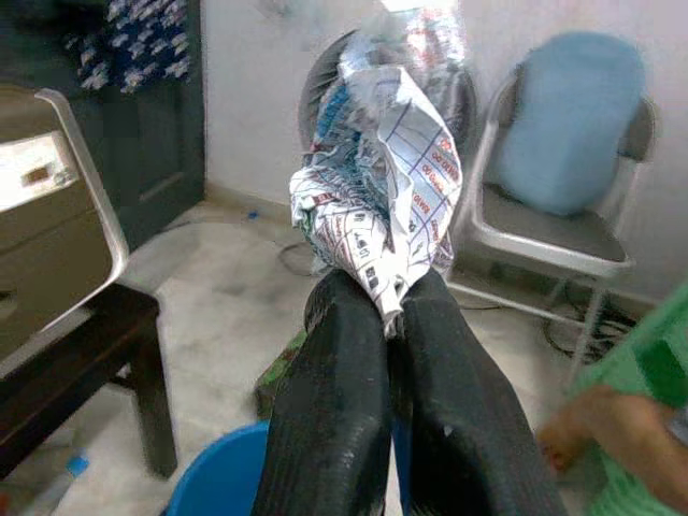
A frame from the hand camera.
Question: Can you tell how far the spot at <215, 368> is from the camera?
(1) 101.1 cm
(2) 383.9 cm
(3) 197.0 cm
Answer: 1

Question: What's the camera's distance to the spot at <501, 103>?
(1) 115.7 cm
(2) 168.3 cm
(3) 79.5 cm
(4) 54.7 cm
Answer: 1

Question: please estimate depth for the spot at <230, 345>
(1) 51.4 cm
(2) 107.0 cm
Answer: 2

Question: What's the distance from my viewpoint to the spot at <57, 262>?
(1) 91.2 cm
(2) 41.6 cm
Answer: 2

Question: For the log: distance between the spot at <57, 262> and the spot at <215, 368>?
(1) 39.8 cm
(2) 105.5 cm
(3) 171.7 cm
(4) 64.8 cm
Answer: 4

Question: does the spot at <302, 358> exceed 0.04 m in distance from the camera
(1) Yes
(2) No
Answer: 1

